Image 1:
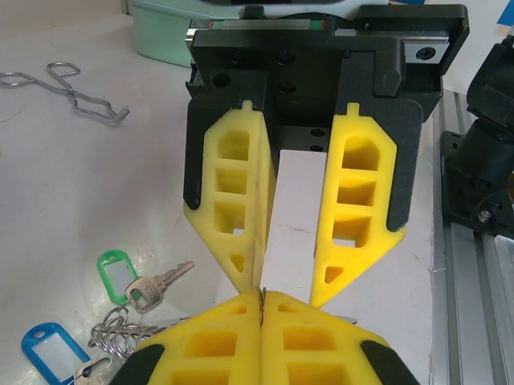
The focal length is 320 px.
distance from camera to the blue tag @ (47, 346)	19 cm
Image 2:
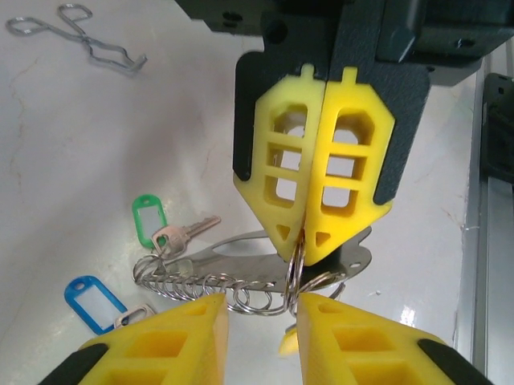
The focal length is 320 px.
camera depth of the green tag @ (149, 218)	24 cm
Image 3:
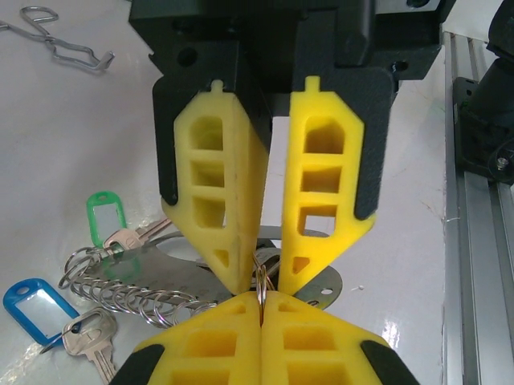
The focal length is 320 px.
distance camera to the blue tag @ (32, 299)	17 cm
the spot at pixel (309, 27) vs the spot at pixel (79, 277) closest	the spot at pixel (309, 27)
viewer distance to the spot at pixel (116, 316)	17 cm
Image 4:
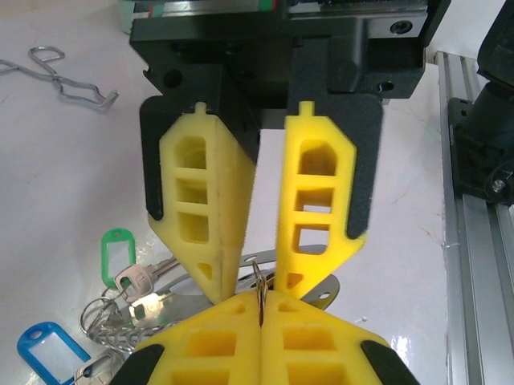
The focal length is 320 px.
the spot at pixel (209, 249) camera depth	10 cm
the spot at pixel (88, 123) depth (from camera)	34 cm
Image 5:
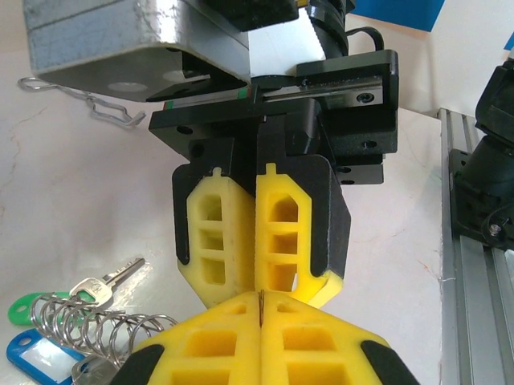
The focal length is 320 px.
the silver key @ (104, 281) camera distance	22 cm
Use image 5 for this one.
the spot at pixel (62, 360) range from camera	18 cm
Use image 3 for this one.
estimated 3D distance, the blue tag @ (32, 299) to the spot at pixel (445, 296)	25 cm
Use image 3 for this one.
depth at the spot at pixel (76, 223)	21 cm
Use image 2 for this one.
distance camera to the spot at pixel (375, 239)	25 cm
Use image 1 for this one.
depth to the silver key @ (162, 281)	23 cm
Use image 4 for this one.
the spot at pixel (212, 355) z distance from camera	7 cm
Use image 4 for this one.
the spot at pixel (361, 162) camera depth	9 cm
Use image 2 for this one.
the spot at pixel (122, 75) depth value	36 cm
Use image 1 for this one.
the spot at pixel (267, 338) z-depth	7 cm
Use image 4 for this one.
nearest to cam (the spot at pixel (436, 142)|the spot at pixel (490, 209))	the spot at pixel (490, 209)
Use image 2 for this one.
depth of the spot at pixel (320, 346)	6 cm
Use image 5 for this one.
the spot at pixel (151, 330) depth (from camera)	19 cm
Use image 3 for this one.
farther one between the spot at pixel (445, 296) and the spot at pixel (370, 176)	the spot at pixel (445, 296)
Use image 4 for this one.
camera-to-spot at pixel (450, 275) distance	24 cm
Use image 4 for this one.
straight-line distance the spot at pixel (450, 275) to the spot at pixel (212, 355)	23 cm
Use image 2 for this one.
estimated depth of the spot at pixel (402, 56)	8 cm
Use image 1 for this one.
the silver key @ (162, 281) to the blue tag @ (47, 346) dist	8 cm
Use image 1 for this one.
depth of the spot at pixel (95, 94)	43 cm
